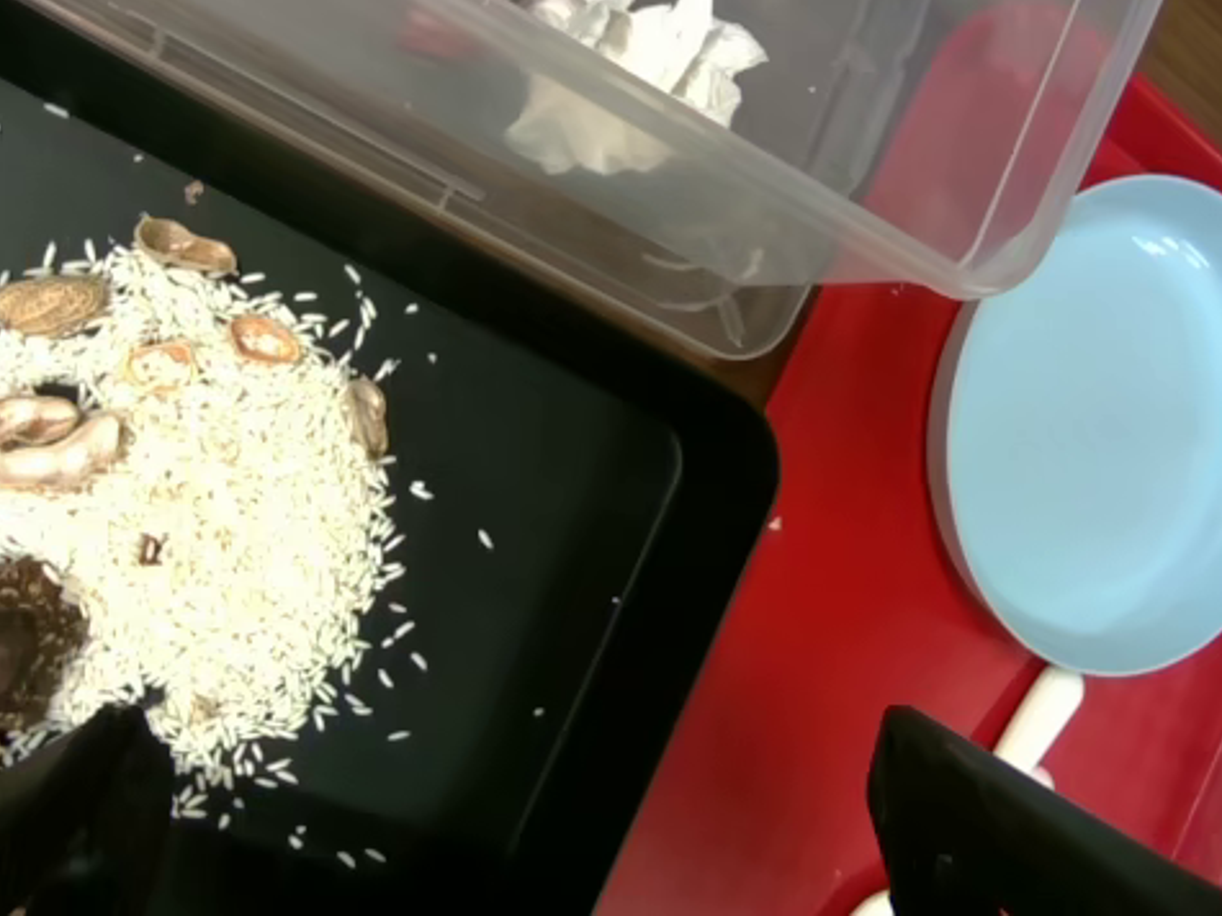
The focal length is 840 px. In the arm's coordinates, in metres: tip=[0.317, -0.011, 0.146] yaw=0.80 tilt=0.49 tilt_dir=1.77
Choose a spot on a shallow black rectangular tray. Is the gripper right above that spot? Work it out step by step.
Shallow black rectangular tray: pixel (580, 448)
Where the gripper would land: (364, 541)
Offset right in the image ≈ 0.066 m
Offset up in the image ≈ 0.027 m
Image right, in the arm's axes = (cos(yaw), sin(yaw)) = (cos(0.80), sin(0.80)) = (0.697, 0.717)
Image up, in the arm's axes = (-sin(yaw), cos(yaw)) = (-0.717, 0.697)
Move = offset right × image right + offset up × image up = 0.066 × (0.697, 0.717) + 0.027 × (-0.717, 0.697) = (0.027, 0.066) m
New position = tip + move = (0.317, -0.011) + (0.027, 0.066) = (0.344, 0.055) m
Distance to move = √(0.027² + 0.066²) = 0.071 m
Lined up (within 0.02 m)? 0.071 ≥ 0.02, so no
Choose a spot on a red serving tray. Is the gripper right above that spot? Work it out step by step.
Red serving tray: pixel (860, 634)
Where the gripper would land: (364, 541)
Offset right in the image ≈ 0.176 m
Offset up in the image ≈ -0.041 m
Image right, in the arm's axes = (cos(yaw), sin(yaw)) = (cos(0.80), sin(0.80)) = (0.697, 0.717)
Image up, in the arm's axes = (-sin(yaw), cos(yaw)) = (-0.717, 0.697)
Move = offset right × image right + offset up × image up = 0.176 × (0.697, 0.717) + (-0.041) × (-0.717, 0.697) = (0.152, 0.098) m
New position = tip + move = (0.317, -0.011) + (0.152, 0.098) = (0.469, 0.087) m
Distance to move = √(0.152² + 0.098²) = 0.181 m
Lined up (within 0.02 m)? 0.181 ≥ 0.02, so no
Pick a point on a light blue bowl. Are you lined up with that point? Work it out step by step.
Light blue bowl: pixel (1122, 441)
Where the gripper would land: (364, 541)
Offset right in the image ≈ 0.295 m
Offset up in the image ≈ 0.028 m
Image right, in the arm's axes = (cos(yaw), sin(yaw)) = (cos(0.80), sin(0.80)) = (0.697, 0.717)
Image up, in the arm's axes = (-sin(yaw), cos(yaw)) = (-0.717, 0.697)
Move = offset right × image right + offset up × image up = 0.295 × (0.697, 0.717) + 0.028 × (-0.717, 0.697) = (0.186, 0.231) m
New position = tip + move = (0.317, -0.011) + (0.186, 0.231) = (0.503, 0.220) m
Distance to move = √(0.186² + 0.231²) = 0.297 m
Lined up (within 0.02 m)? 0.297 ≥ 0.02, so no
